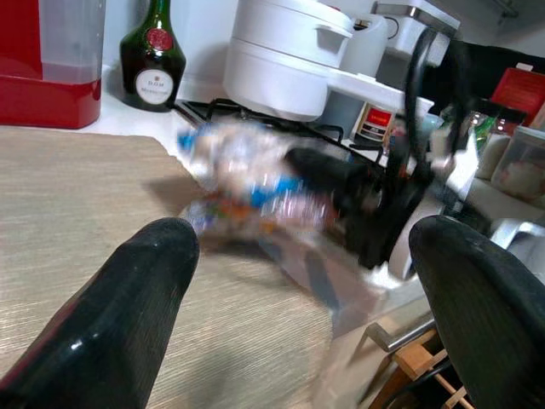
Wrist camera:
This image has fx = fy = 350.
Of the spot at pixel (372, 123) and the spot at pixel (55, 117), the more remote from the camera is the spot at pixel (372, 123).
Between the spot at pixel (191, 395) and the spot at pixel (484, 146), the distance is 0.79 m.
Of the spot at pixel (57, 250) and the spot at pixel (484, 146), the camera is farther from the spot at pixel (484, 146).
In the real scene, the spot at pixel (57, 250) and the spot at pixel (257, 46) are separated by 0.41 m, point to point.
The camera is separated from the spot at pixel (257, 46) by 0.51 m.
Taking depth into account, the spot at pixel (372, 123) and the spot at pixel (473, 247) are 0.72 m apart.
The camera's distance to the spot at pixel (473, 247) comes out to 0.07 m.
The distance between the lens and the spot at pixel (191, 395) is 0.17 m.
